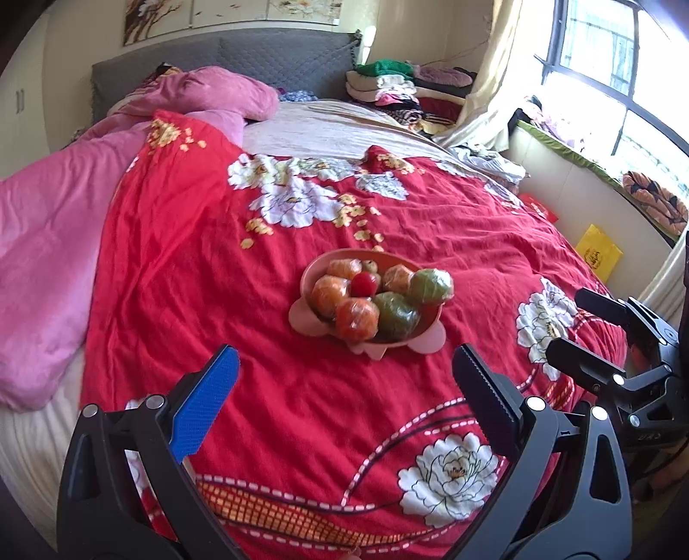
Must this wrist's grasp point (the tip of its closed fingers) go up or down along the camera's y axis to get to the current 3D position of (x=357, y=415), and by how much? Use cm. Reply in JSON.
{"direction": "down", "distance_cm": 8.5}

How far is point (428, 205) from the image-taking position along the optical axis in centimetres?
45.8

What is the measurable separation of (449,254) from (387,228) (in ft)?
0.33

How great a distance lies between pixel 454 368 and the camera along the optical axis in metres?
0.11

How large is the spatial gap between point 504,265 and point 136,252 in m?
0.53

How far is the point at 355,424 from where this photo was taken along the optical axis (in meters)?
0.20

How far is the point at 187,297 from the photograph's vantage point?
0.26m

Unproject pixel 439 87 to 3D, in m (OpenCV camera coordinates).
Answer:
(0.689, -1.368, 1.480)

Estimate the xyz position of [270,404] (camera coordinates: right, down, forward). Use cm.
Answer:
(-6.0, 10.6, 19.4)

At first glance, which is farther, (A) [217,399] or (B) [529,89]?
(B) [529,89]

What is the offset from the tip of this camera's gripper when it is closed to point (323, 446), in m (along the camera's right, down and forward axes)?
(-0.016, 0.100, 0.047)

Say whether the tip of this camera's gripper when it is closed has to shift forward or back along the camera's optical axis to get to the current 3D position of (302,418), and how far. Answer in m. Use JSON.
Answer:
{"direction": "forward", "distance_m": 0.065}

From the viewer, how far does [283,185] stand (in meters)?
0.47

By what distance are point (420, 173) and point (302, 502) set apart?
625 millimetres

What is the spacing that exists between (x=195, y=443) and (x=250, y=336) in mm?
184

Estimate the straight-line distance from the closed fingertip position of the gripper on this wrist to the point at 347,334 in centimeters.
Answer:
10.1

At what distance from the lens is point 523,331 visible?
27.1 cm

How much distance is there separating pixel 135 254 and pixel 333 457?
12.28 inches

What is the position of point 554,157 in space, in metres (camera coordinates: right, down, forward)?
(1.445, -0.813, 1.257)

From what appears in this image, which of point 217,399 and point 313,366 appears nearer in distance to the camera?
point 217,399

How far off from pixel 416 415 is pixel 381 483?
0.233 ft

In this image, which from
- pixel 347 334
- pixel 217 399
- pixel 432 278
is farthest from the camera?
pixel 432 278

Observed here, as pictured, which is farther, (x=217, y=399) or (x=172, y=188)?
(x=172, y=188)

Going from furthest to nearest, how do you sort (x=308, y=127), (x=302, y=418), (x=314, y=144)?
(x=308, y=127), (x=314, y=144), (x=302, y=418)

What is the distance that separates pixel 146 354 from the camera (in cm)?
20.1

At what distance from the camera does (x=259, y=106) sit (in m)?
0.84

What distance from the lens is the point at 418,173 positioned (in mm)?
562
